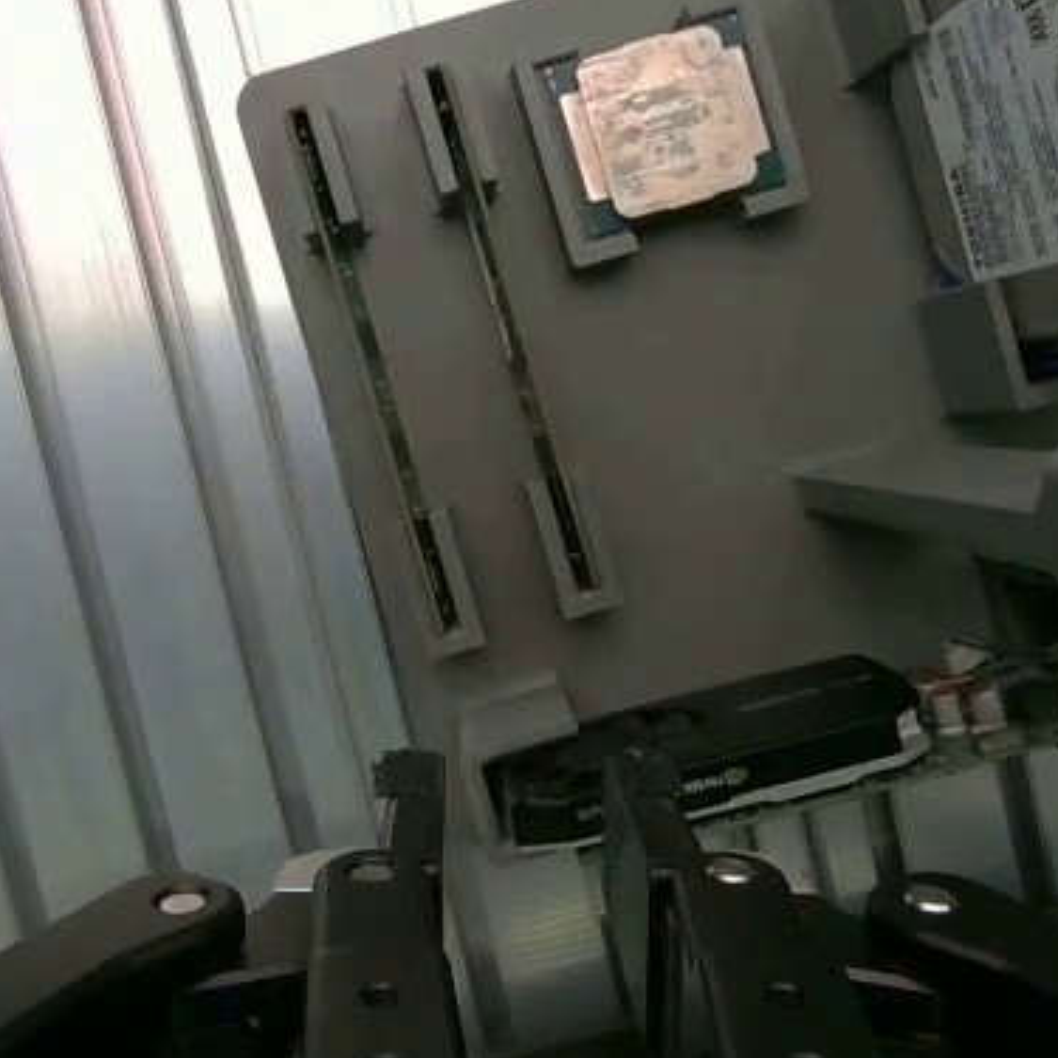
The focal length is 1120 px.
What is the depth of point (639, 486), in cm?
29.8
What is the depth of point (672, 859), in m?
0.11
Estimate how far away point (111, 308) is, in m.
0.30
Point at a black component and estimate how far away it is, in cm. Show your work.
Pixel: (813, 720)
Edges: (502, 807), (915, 692)
Span in pixels = √((915 - 502)² + (807 - 692)²) = 429 px
True span ≈ 9.1 cm
Depth = focal length · true span / span in pixels = 1120 · 9.1 / 429 = 23.8 cm
